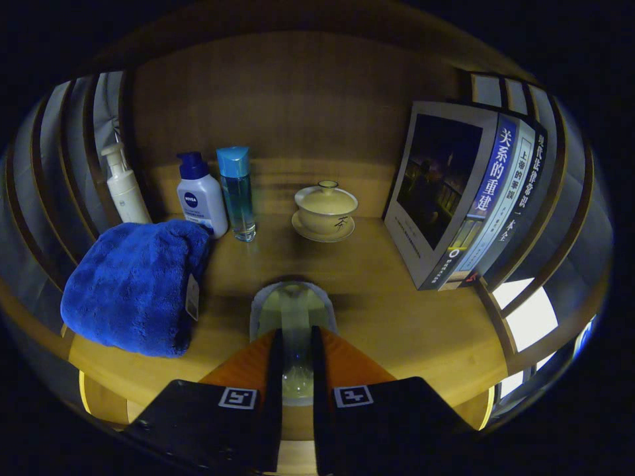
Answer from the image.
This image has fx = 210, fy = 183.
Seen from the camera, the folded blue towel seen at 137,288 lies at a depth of 127 mm.
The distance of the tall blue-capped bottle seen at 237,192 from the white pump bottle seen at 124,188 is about 191 mm.
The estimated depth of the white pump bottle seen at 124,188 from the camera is 206 mm.
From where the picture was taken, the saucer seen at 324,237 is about 289 mm away.
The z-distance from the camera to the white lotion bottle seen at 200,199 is 236 mm.
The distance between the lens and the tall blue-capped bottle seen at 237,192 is 237 mm.
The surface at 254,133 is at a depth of 266 mm.
